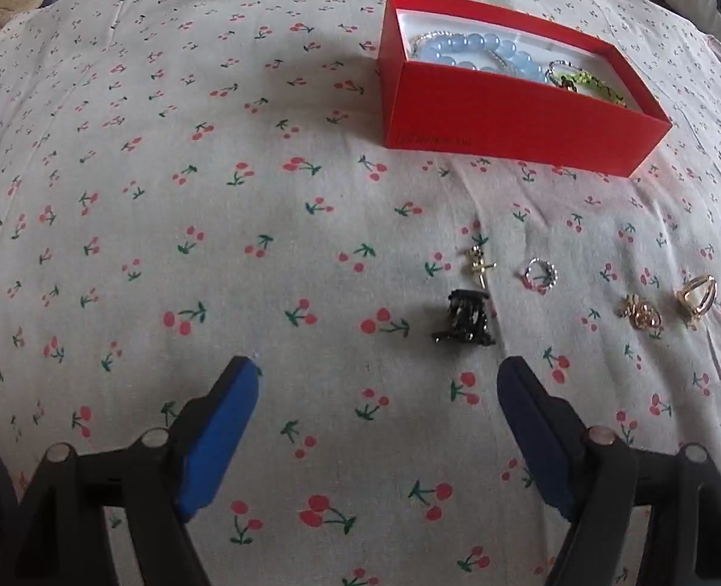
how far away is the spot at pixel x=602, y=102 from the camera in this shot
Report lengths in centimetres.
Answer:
Roughly 14.4 centimetres.
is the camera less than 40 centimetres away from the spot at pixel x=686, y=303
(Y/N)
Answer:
Y.
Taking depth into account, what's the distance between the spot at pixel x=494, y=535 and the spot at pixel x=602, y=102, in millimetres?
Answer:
Roughly 207 millimetres.
